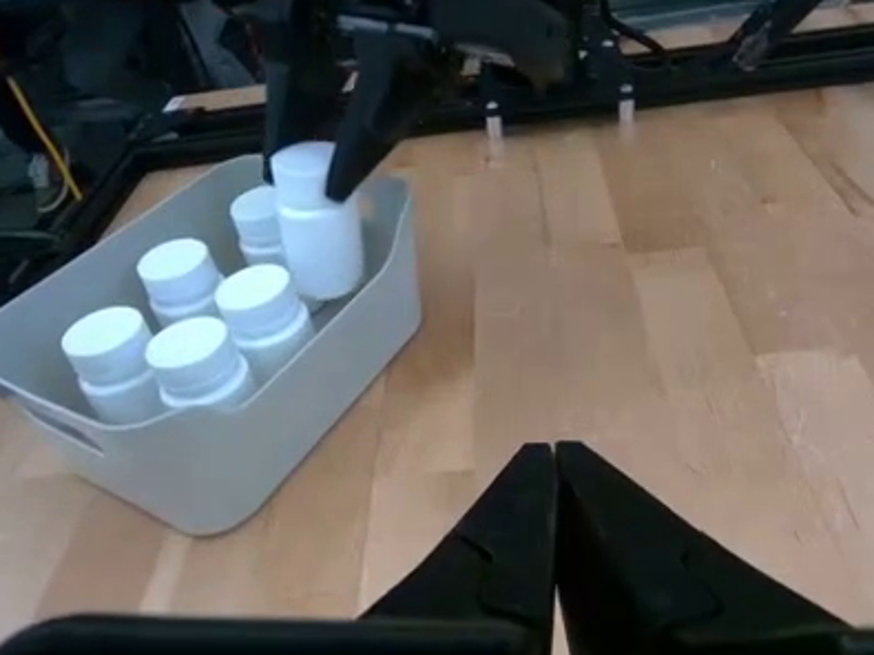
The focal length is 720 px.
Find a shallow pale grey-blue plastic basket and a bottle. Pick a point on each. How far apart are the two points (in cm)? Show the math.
Shallow pale grey-blue plastic basket: pixel (195, 463), depth ~ 28.4 cm
Bottle: pixel (195, 357), depth ~ 29.7 cm
Gap in the image plane ~ 4.2 cm
Depth gap = 29.7 - 28.4 = 1.3 cm
Total distance = sqrt(gap in the image plane**2 + depth gap**2) = sqrt(4.2**2 + 1.3**2) = 4.4 cm
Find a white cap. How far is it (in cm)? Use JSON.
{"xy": [107, 337], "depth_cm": 31.6}
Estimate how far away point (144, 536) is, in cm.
32.1
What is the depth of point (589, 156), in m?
0.534
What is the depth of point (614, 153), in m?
0.531
